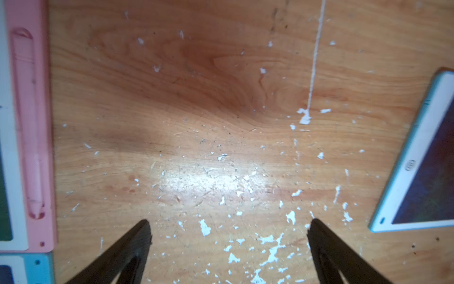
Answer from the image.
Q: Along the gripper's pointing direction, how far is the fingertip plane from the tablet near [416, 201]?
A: 9.1 cm
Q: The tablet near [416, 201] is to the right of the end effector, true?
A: yes
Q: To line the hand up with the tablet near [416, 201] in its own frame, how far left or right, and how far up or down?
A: right by 25.2 cm, down by 7.9 cm
